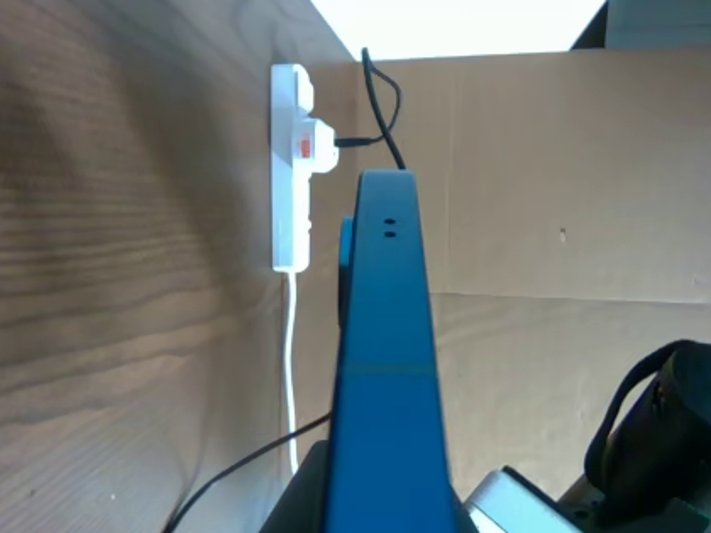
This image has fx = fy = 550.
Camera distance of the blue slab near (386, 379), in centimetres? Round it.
About 8 centimetres from the camera.
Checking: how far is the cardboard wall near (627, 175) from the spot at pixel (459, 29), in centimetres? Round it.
About 36 centimetres, straight-line.
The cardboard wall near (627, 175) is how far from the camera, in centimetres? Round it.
Depth: 90 centimetres.
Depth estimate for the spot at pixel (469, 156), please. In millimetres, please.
Estimated at 957 millimetres.
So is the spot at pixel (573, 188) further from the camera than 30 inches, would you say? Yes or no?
yes
